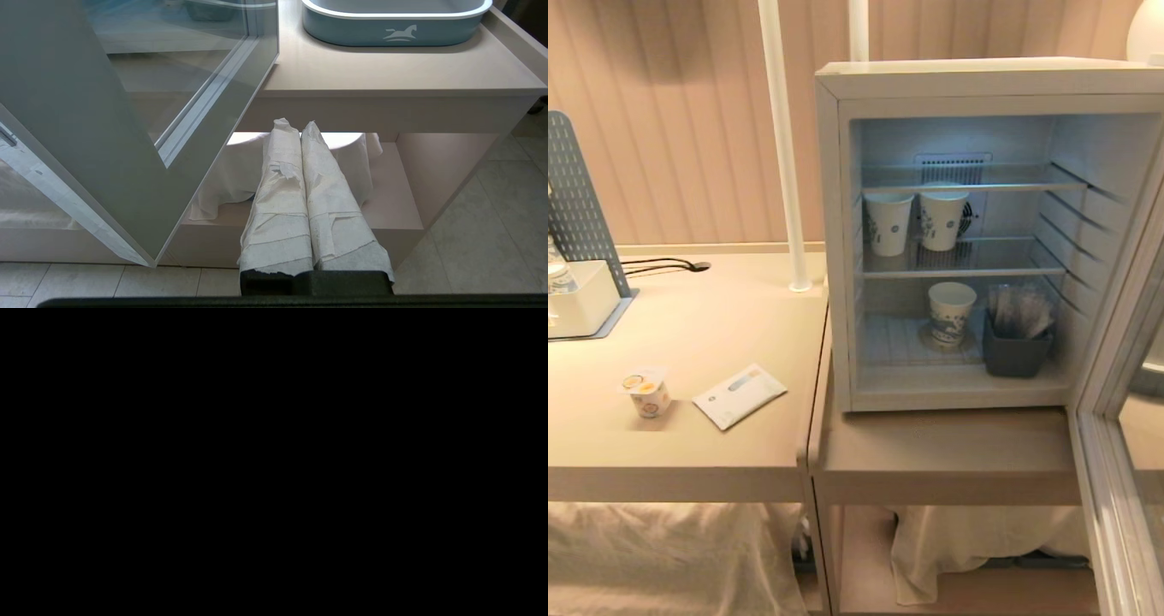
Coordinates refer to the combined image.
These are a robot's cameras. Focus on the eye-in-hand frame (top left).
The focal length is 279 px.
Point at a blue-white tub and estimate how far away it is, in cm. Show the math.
Position in the image: (396, 21)
Endpoints: (302, 23), (479, 23)
Apparent size = 479 - 302 = 177 px
Real size ≈ 32.0 cm
Distance = focal length · real size / apparent size = 279 · 32.0 / 177 = 50.4 cm
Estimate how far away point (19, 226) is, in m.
0.874
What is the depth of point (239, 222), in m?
0.832
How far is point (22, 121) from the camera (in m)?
0.126
